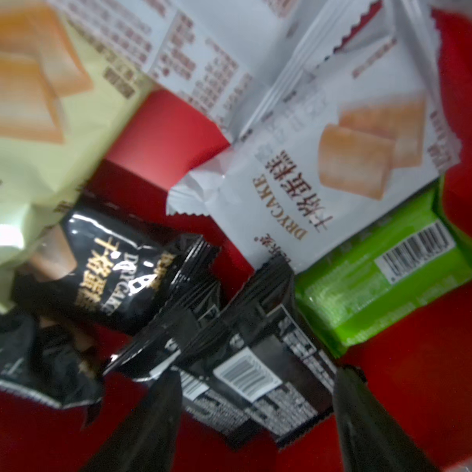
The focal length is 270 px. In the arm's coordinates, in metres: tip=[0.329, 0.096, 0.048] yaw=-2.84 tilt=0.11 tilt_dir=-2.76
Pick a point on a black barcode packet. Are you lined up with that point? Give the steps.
Black barcode packet: at (253, 388)
Spot straight below the gripper: (257, 372)
Error right in the picture ≈ -0.001 m
Error up in the picture ≈ -0.008 m
Picture right, in the arm's axes = (cos(yaw), sin(yaw)) = (cos(-2.84), sin(-2.84)) = (-0.955, -0.297)
Picture up, in the arm's axes = (-sin(yaw), cos(yaw)) = (0.297, -0.955)
Move = error right * picture right + error up * picture up = -0.001 * (-0.955, -0.297) + (-0.008) * (0.297, -0.955) = (-0.001, 0.008) m
New position = tip + move = (0.329, 0.096) + (-0.001, 0.008) = (0.328, 0.104) m
Length of the move = sqrt((-0.001)^2 + 0.008^2) = 0.008 m
Lined up (within 0.02 m)? 0.008 < 0.02, so yes
